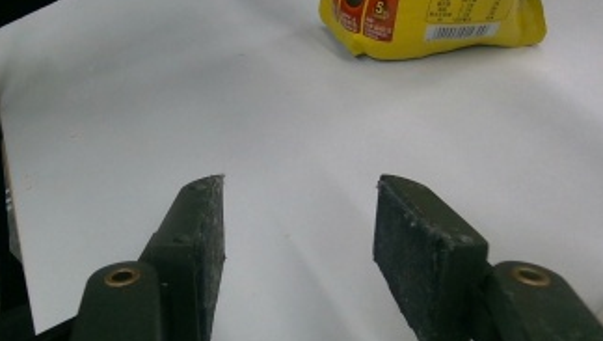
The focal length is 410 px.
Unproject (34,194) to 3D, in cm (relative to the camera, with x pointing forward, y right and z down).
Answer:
(21.7, -15.1, 1.4)

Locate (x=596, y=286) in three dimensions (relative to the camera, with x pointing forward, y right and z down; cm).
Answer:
(15.0, 10.5, 4.1)

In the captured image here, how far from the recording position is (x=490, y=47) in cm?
23.1

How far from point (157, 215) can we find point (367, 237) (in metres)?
0.10

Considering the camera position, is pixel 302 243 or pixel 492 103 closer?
pixel 302 243

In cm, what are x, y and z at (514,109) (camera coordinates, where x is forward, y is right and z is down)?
(20.4, 10.2, -2.9)

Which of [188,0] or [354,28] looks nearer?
[354,28]

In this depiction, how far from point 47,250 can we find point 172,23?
183 mm

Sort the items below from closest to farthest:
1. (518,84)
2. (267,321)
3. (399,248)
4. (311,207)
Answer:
1. (399,248)
2. (267,321)
3. (311,207)
4. (518,84)

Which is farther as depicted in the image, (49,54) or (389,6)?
(49,54)

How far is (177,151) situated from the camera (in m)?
0.22

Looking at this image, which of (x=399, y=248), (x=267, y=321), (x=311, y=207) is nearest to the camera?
(x=399, y=248)

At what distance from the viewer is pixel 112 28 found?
30.3 centimetres

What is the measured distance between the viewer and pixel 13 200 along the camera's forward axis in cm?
21.8

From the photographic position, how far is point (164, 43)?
0.28 meters

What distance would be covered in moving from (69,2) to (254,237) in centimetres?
29.6

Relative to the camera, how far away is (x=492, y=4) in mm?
194

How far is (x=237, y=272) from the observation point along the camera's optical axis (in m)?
0.17

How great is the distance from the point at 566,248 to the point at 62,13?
1.256 feet

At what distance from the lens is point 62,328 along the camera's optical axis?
63 millimetres

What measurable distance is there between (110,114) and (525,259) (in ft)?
0.77

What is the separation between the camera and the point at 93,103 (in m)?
0.26

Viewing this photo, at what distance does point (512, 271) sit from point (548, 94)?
0.544ft
